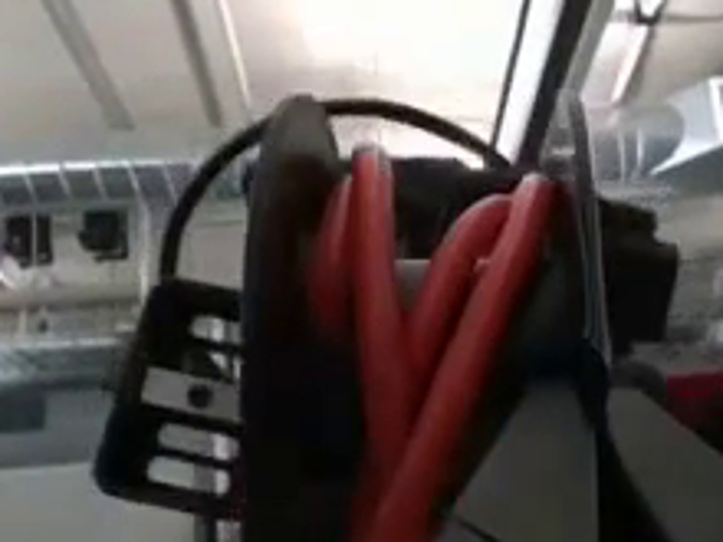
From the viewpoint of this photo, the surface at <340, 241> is 13.2 centimeters away.
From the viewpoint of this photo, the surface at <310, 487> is 12.4 centimeters away.
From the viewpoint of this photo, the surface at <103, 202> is 431.5 centimeters away.
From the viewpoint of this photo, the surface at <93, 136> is 422.5 centimeters away.
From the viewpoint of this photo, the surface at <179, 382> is 27.8 centimeters away.
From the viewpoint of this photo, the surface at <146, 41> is 376.0 centimeters away.
